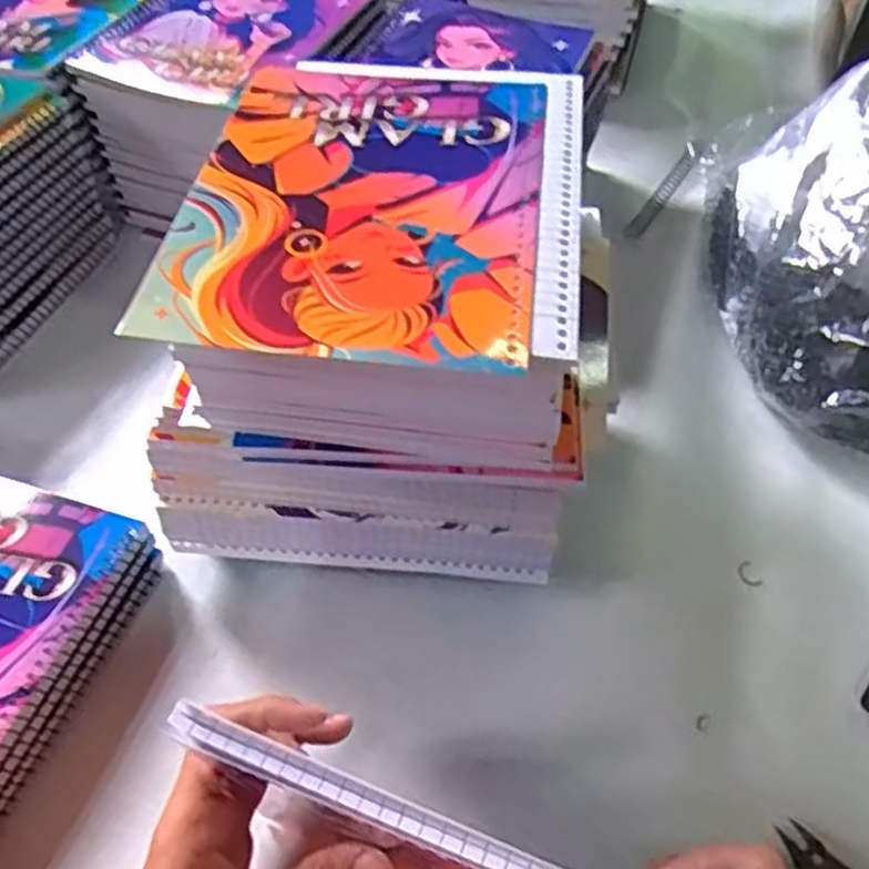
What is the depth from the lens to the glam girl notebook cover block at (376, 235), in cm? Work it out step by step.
Opposite edges: (120, 320), (580, 318)
True size across the view ≈ 20.7 cm
Size in pixels = √((580 - 120)² + (320 - 318)²) = 460 px
Focal length ≈ 810 px
Distance from the camera = focal length × true size / size in pixels = 810 × 20.7 / 460 = 36.5 cm
